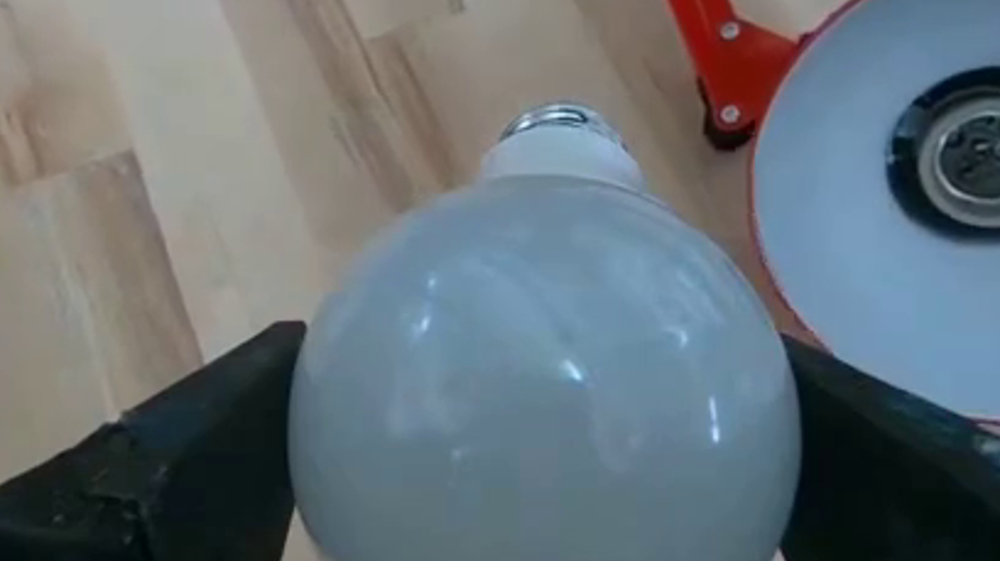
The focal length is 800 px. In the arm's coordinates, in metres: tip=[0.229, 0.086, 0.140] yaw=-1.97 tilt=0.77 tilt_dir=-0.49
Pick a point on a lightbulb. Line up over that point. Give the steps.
Lightbulb: at (547, 422)
Going straight down, the gripper lands at: (534, 364)
Gap right in the picture ≈ -0.004 m
Gap up in the picture ≈ -0.013 m
Picture right, in the arm's axes = (cos(yaw), sin(yaw)) = (cos(-1.97), sin(-1.97)) = (-0.389, -0.921)
Picture up, in the arm's axes = (-sin(yaw), cos(yaw)) = (0.921, -0.389)
Move = gap right × picture right + gap up × picture up = -0.004 × (-0.389, -0.921) + (-0.013) × (0.921, -0.389) = (-0.010, 0.009) m
Goal = tip + move = (0.229, 0.086) + (-0.010, 0.009) = (0.219, 0.095) m
Distance to move = √((-0.010)² + 0.009²) = 0.013 m
Lined up before the move (within 0.02 m)? 0.013 < 0.02, so yes
